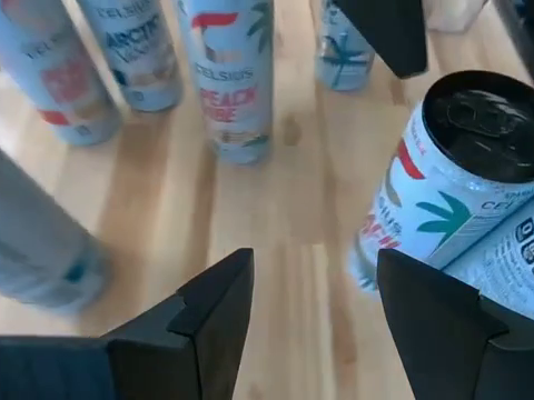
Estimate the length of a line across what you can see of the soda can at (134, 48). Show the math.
Real size ≈ 5.2 cm
Endpoints: (107, 62), (168, 33)
Size in the image = sqrt((168 - 107)^2 + (62 - 33)^2) = 68 px
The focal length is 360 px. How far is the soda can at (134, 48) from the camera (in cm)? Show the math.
Depth = focal length * real size / size in the image = 360 * 5.2 / 68 = 27.5 cm
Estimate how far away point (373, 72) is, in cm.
36.9
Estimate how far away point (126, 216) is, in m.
0.282
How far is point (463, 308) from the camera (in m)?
0.068
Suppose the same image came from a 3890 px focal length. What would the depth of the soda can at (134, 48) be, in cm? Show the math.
Depth = focal length * real size / size in the image = 3890 * 5.2 / 68 = 297.5 cm
